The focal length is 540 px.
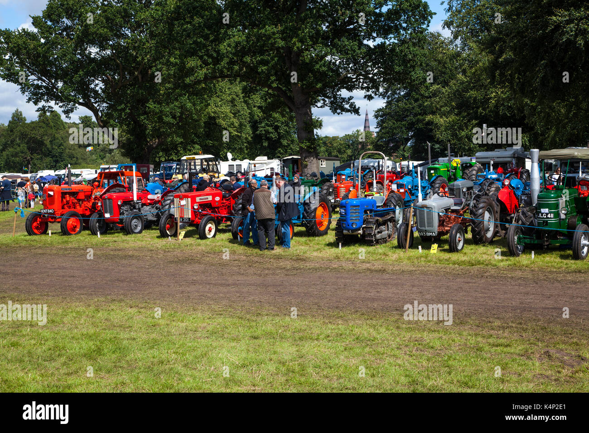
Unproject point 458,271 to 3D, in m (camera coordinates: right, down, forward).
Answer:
(3.31, 1.12, 10.95)

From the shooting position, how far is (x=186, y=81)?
2714 cm

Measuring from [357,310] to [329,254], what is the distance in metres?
5.14

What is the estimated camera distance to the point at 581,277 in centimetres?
1008

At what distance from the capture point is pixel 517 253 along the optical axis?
12.1 meters

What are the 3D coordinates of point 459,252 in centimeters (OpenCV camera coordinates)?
(387, 83, 1273)

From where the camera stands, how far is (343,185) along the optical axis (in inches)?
845

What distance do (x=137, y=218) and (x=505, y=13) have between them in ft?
49.0

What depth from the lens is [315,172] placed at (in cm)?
2538

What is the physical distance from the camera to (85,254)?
14398 millimetres

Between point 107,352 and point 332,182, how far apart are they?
16.2 m

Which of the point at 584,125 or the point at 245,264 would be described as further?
the point at 584,125

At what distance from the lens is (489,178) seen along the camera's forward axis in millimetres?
20984

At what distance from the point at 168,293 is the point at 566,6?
15.3 meters

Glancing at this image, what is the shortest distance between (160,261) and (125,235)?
472 cm

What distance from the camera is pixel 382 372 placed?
5535 millimetres

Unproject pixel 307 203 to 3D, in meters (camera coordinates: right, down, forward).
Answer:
(0.39, -0.39, 15.70)

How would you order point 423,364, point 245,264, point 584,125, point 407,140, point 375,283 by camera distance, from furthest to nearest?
1. point 407,140
2. point 584,125
3. point 245,264
4. point 375,283
5. point 423,364

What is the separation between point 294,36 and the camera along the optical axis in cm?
2473

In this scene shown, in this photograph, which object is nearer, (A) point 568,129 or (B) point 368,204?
(B) point 368,204

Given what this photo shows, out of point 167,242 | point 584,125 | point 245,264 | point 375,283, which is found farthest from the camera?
point 584,125

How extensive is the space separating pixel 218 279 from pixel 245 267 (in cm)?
135

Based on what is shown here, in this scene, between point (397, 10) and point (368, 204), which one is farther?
point (397, 10)
